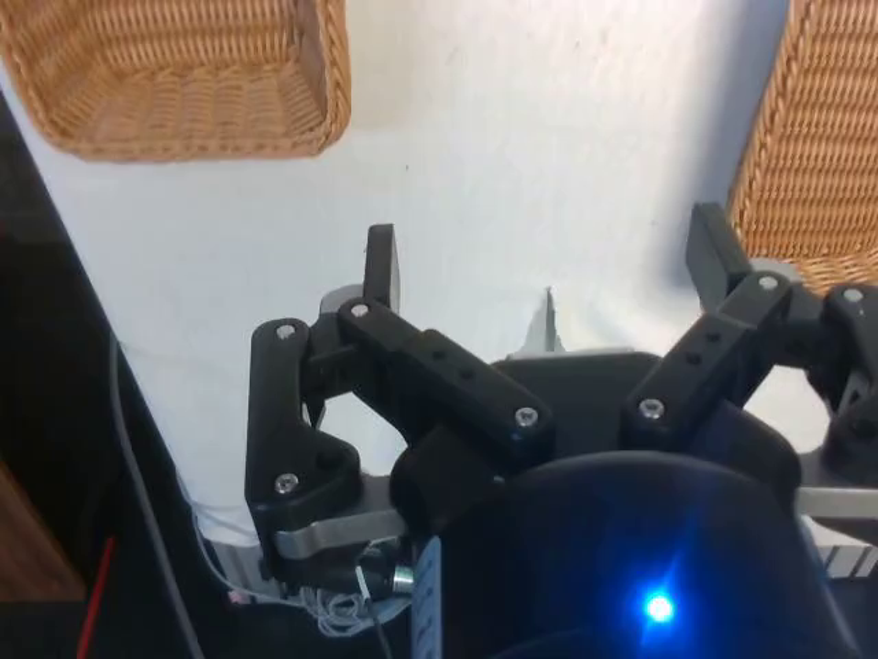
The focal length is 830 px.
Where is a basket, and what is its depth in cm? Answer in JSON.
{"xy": [120, 78], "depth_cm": 55.1}
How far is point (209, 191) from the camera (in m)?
0.63
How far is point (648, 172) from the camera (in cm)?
62.4
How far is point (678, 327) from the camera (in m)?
0.74
